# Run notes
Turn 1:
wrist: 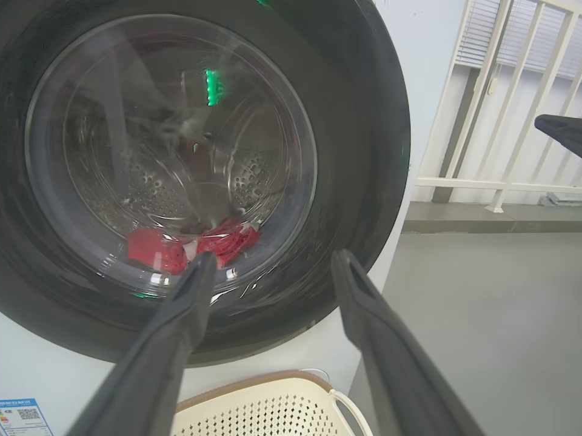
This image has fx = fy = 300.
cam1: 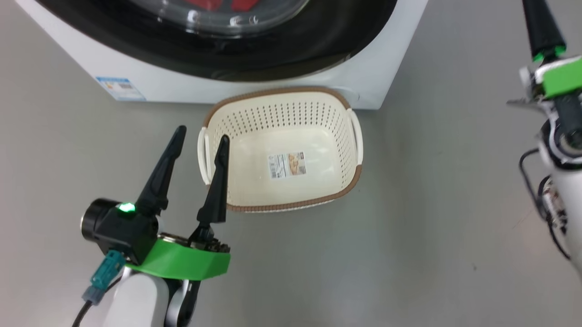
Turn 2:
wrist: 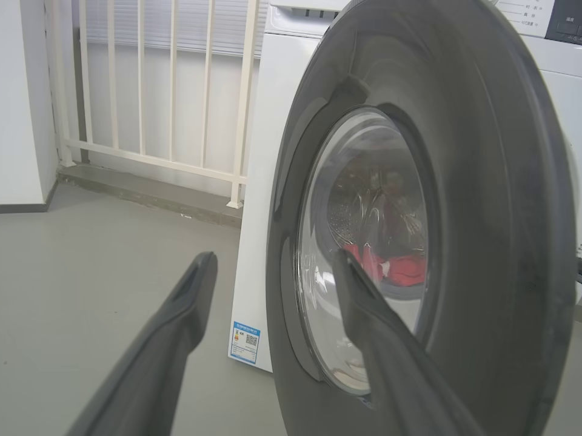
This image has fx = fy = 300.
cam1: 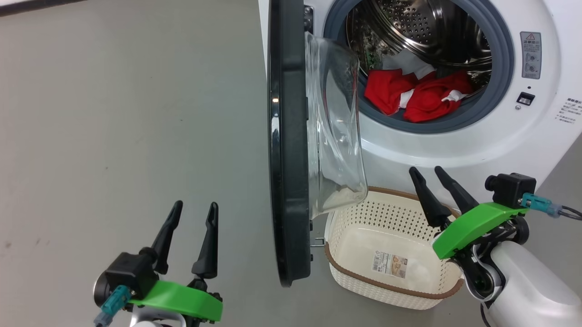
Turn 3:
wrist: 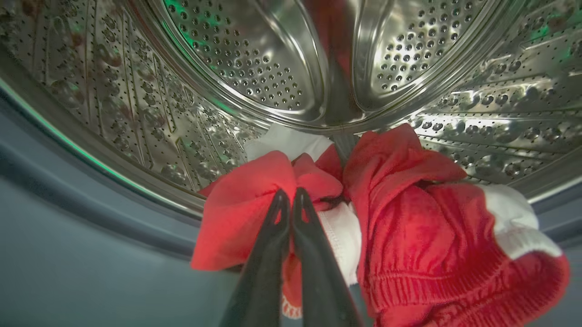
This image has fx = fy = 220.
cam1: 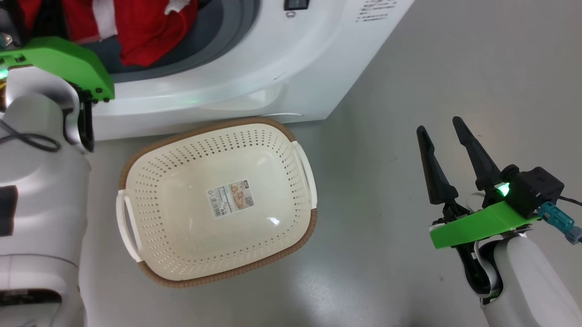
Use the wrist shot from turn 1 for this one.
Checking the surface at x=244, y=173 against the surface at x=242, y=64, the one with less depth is the surface at x=242, y=64.
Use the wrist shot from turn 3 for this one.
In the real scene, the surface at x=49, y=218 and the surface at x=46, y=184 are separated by 20 mm, point to point.
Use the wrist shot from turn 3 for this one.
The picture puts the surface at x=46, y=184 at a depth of 117 mm.
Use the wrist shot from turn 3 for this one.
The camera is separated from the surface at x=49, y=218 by 111 mm.
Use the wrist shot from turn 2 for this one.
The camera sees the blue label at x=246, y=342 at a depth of 692 mm.
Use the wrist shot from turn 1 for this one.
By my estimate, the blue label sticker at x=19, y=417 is 401 mm from the camera.
